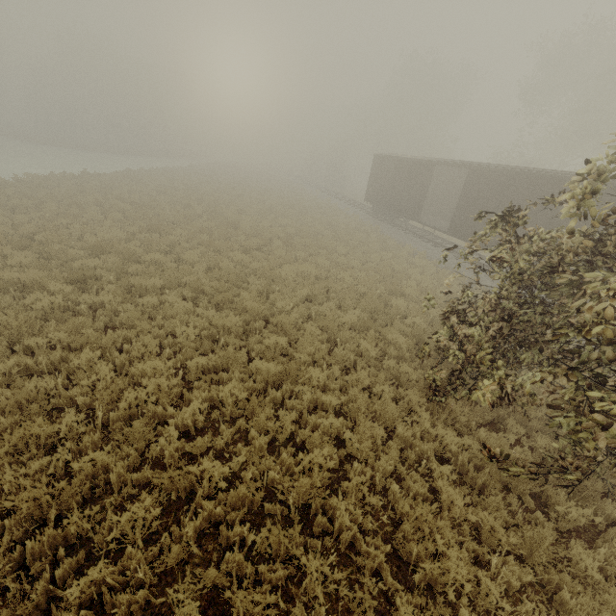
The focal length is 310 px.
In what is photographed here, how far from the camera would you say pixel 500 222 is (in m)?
6.20

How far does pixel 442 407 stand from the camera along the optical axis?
6902 millimetres

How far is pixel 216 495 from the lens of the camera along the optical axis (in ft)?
14.8

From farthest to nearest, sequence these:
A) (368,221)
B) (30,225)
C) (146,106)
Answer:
1. (146,106)
2. (368,221)
3. (30,225)

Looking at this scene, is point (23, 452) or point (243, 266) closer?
point (23, 452)

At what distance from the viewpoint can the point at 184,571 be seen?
150 inches

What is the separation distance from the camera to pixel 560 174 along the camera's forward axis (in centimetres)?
1234

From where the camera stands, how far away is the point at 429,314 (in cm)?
1120

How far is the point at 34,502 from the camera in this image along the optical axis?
12.7 ft

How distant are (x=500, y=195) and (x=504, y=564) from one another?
1507 cm

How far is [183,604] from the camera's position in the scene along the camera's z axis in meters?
3.24

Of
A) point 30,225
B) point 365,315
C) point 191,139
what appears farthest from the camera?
point 191,139

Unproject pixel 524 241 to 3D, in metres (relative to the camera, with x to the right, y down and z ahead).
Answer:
(4.13, -1.28, 5.89)

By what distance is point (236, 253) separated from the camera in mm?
13109

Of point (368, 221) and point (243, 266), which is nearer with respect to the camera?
point (243, 266)

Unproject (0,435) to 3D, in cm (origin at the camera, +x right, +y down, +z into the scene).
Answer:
(-498, 207, 499)

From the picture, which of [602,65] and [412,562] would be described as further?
[602,65]

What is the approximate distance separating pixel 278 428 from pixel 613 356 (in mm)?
4962

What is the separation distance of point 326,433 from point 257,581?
2.48 metres

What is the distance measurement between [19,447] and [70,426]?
0.62 metres

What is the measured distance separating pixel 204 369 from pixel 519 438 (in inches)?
278
